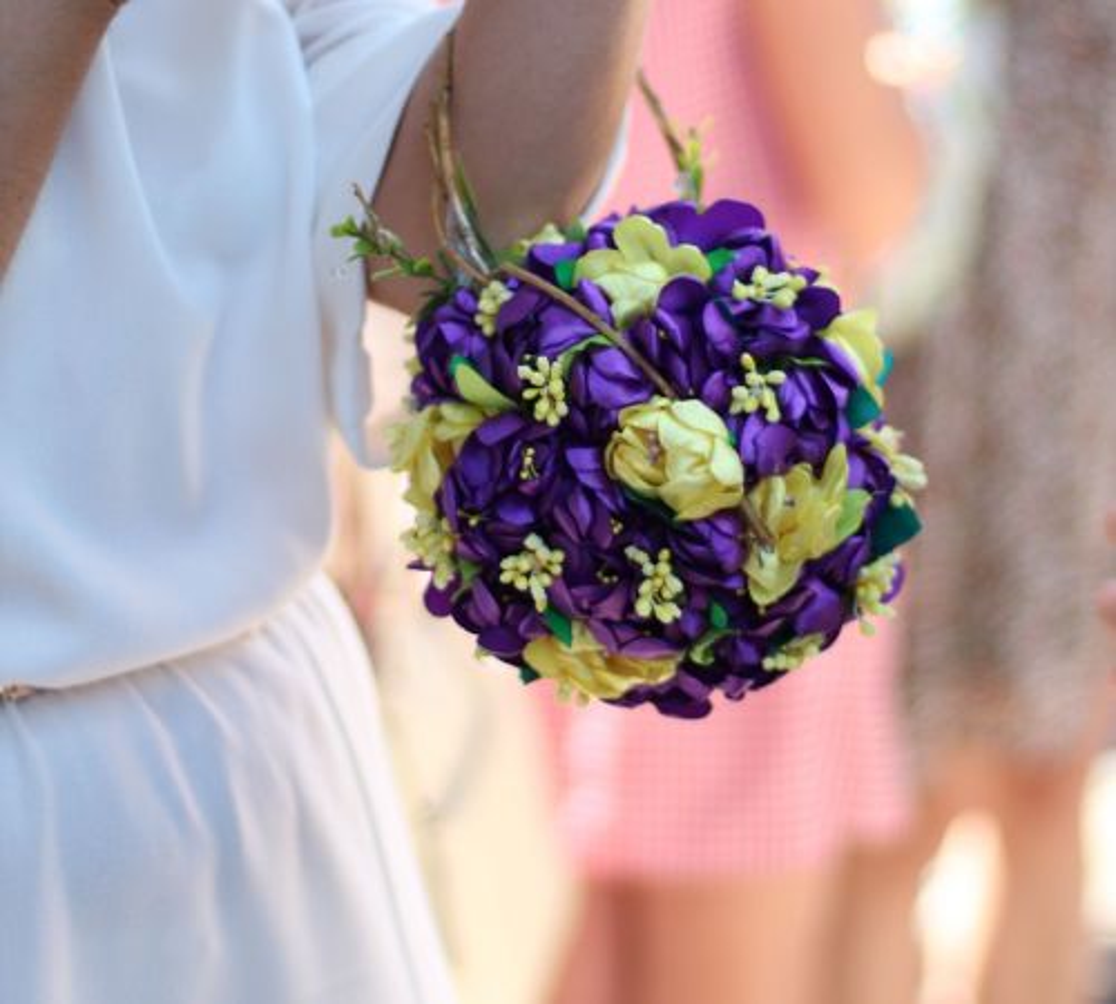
1. Planning a pinch grasp on the bouquet: how wide is it?
1) 1.4 feet
2) 0.7 feet
2)
2. How long is the yellow flower @ column 800, row 523 in actual size?
1) 0.5 feet
2) 0.2 feet
3) 0.3 feet
4) 0.1 feet
2)
